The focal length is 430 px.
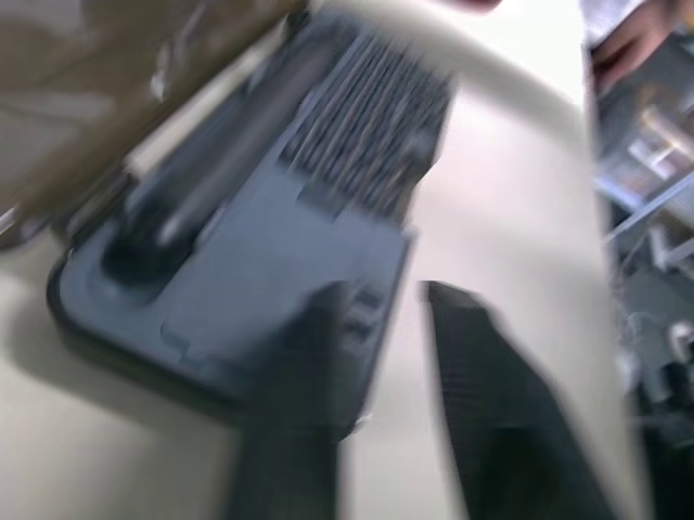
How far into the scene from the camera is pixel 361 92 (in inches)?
6.66

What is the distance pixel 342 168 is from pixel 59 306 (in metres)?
0.089

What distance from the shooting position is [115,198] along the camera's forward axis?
11.6 centimetres

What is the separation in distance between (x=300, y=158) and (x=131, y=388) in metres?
0.082

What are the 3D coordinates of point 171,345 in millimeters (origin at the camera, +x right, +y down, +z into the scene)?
(-38, 18, 93)

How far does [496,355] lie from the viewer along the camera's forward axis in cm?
7.6

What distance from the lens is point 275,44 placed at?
20.3 cm

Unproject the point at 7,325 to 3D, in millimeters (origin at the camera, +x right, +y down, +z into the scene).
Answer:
(-82, 16, 101)

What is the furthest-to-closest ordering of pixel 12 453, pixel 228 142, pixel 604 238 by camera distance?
pixel 604 238, pixel 228 142, pixel 12 453

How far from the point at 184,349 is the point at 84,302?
2.4 cm

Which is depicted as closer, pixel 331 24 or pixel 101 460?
pixel 101 460

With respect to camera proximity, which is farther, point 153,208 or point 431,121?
point 431,121

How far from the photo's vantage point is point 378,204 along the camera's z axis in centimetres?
14.1

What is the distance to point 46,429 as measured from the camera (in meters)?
0.094

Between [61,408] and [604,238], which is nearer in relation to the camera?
[61,408]

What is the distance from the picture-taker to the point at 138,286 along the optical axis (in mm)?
97

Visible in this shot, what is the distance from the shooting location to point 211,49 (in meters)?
0.180

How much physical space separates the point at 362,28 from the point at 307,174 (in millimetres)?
102

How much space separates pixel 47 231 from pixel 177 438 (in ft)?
0.212

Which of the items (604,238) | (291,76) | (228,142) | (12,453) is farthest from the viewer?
(604,238)

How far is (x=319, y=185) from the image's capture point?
0.135m

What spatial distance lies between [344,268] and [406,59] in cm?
12.4

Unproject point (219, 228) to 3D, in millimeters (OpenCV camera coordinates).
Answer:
(-34, -9, 113)
